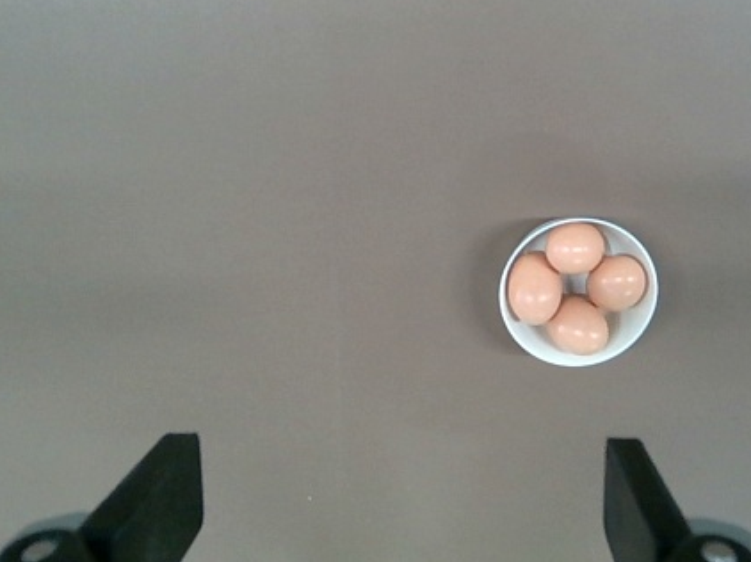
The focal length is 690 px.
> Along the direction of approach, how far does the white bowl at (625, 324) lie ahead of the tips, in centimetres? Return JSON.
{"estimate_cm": 35.7}
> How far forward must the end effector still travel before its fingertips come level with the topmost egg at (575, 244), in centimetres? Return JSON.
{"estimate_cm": 34.1}
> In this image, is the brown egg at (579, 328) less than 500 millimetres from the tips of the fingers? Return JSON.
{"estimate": true}
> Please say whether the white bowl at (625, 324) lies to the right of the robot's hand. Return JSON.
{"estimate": true}
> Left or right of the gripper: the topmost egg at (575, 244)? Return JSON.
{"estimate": "right"}
